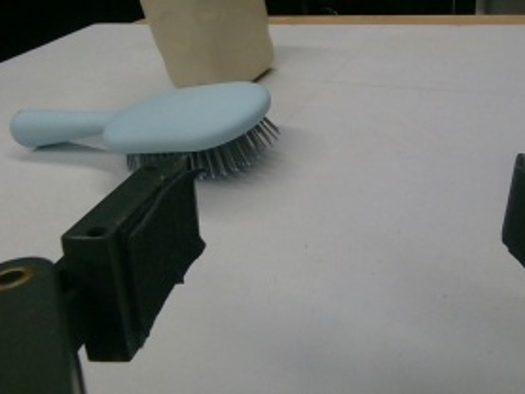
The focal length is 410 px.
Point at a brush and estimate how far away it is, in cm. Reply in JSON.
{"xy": [205, 124], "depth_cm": 22.6}
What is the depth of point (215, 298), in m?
0.18
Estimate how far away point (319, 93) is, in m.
0.33
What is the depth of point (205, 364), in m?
0.15
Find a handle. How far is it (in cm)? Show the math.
Location: (40, 127)
Endpoints: (61, 110), (61, 141)
Apparent size = 141 - 110 = 31 px
Real size ≈ 2.2 cm
Depth = focal length * real size / apparent size = 410 * 2.2 / 31 = 29.1 cm
